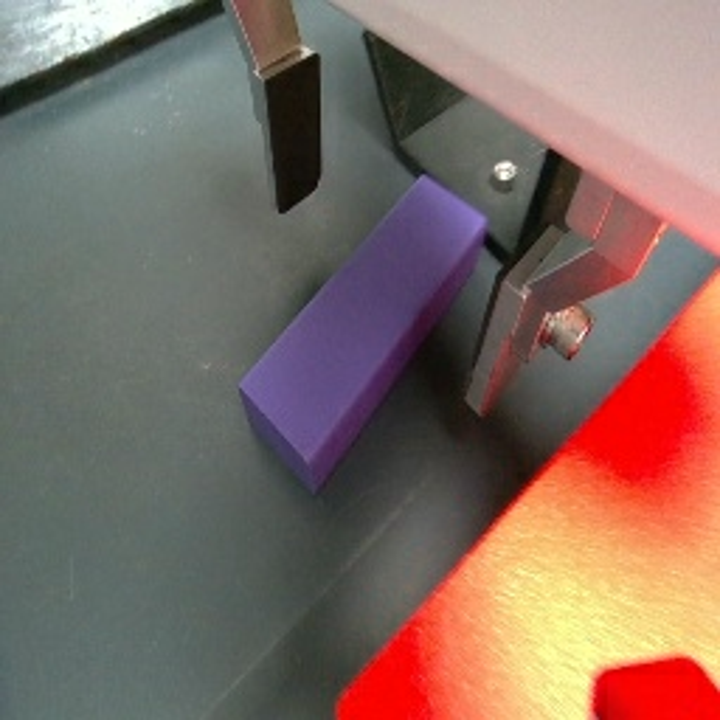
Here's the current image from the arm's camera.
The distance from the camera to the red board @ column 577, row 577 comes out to 8.6 centimetres.
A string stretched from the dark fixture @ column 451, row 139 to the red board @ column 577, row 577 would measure 16.9 centimetres.
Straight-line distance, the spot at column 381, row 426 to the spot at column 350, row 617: 4.9 centimetres.
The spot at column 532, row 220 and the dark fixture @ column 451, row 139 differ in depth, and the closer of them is the spot at column 532, row 220.
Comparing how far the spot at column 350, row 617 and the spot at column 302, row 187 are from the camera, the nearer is the spot at column 350, row 617.
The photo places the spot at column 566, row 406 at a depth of 15.9 centimetres.
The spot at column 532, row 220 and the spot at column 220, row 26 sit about 21.6 centimetres from each other.
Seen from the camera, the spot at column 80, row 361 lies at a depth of 16.7 centimetres.
